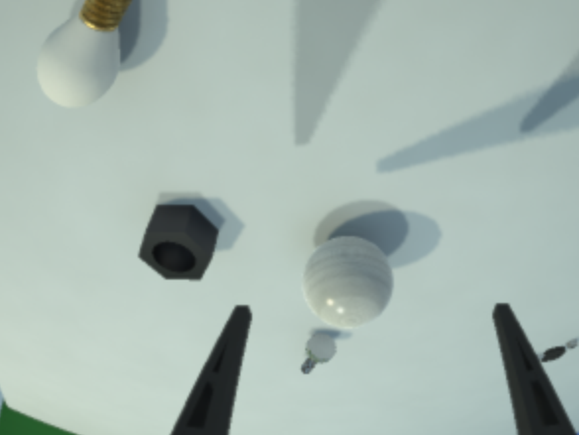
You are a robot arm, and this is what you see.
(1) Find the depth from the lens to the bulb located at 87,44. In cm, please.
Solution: 9.7
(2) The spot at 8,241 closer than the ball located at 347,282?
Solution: No
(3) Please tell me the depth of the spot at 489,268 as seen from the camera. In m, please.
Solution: 0.189
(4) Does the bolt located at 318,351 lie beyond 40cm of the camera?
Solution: No
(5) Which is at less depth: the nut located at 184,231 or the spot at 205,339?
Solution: nut located at 184,231
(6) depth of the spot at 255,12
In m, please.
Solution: 0.112
